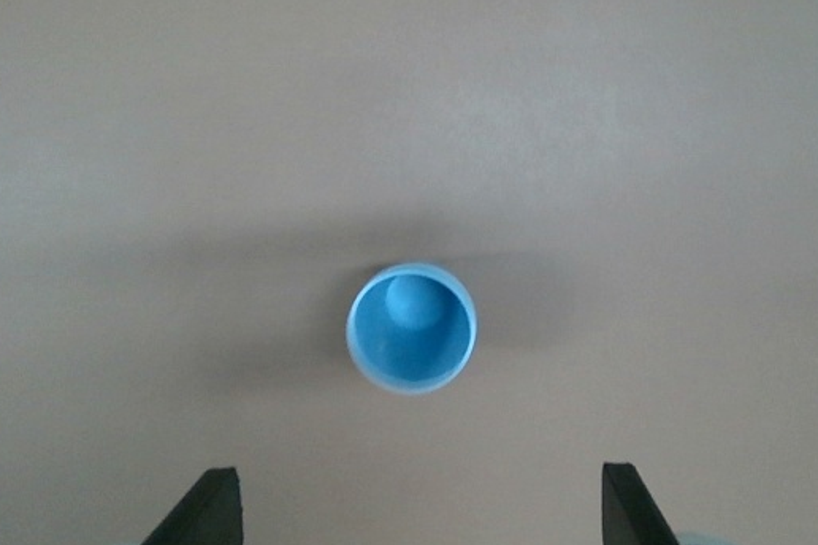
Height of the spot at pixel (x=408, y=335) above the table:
1.7 cm.
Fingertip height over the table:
31.8 cm.
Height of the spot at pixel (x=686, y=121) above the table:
0.0 cm.
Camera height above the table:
47.4 cm.
